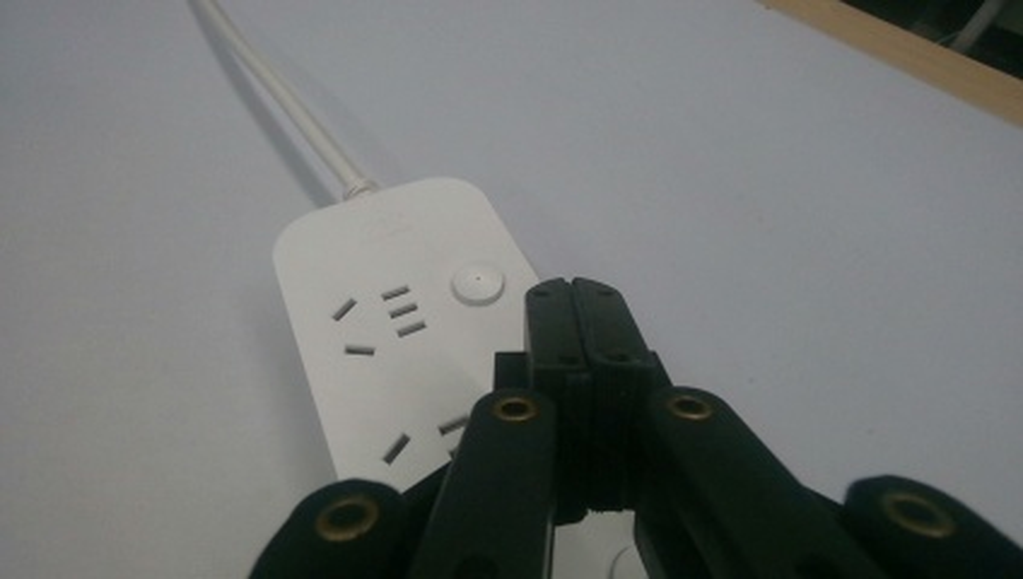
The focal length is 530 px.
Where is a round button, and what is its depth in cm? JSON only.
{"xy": [478, 288], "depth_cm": 14.6}
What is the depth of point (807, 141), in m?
0.249
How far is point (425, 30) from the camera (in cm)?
28.1
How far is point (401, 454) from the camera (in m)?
0.121
